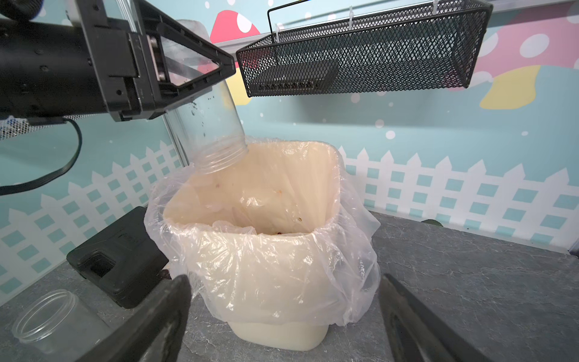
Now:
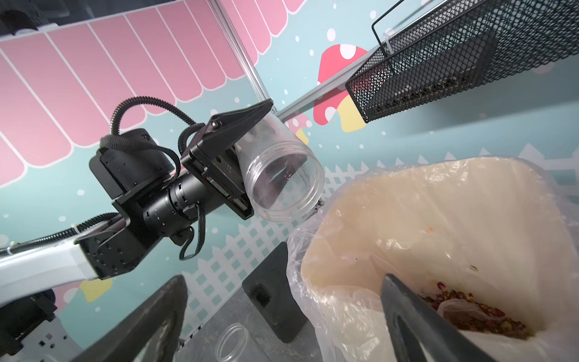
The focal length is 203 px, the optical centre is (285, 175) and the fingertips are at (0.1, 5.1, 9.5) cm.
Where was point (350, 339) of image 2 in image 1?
[204, 257]
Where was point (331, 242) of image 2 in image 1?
[199, 193]
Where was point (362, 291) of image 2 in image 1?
[221, 221]
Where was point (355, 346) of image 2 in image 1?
[208, 261]
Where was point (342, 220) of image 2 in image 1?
[213, 176]
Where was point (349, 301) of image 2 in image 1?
[208, 229]
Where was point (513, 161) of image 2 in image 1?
[329, 147]
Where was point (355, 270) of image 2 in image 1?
[218, 216]
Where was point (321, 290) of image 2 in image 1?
[183, 226]
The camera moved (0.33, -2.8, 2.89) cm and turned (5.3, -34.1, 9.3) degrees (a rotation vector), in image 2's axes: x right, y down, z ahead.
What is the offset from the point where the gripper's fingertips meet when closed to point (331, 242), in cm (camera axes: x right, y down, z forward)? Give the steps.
Match in image 1: (199, 193)
Lens distortion: small, but non-square pixels can throw off triangulation
Depth by eye ≈ 26.3 cm
Right of the camera ≈ 6.1 cm
Down from the camera ≈ 8.2 cm
From the fingertips = (right, down, depth) - fingertips = (6.1, 8.2, 26.3) - (0.1, 5.1, 9.5) = (6.0, 3.1, 16.8) cm
Is that point where the fingertips would close? no
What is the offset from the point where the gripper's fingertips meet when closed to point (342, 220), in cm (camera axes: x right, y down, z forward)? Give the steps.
Match in image 1: (213, 176)
Lens distortion: small, but non-square pixels can throw off triangulation
Depth by eye ≈ 29.9 cm
Right of the camera ≈ 8.5 cm
Down from the camera ≈ 6.1 cm
From the fingertips = (right, down, depth) - fingertips = (8.5, 6.1, 29.9) - (0.1, 5.1, 9.5) = (8.4, 1.0, 20.4) cm
Is that point where the fingertips would close? no
